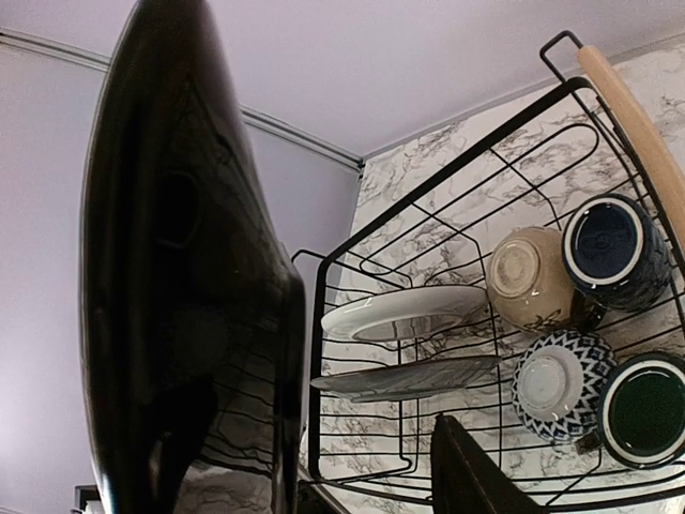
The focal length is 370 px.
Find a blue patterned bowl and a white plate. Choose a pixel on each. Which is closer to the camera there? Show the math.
Blue patterned bowl: pixel (562, 372), depth: about 26.0 cm
White plate: pixel (431, 310), depth: about 35.6 cm
Comparison: 26.0 < 35.6
Answer: blue patterned bowl
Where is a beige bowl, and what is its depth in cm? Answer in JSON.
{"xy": [531, 291], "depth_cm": 30.8}
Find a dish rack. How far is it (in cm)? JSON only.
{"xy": [562, 152], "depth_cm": 39.3}
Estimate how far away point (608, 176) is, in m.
0.330
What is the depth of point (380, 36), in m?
0.467
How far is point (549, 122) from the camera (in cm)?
41.9
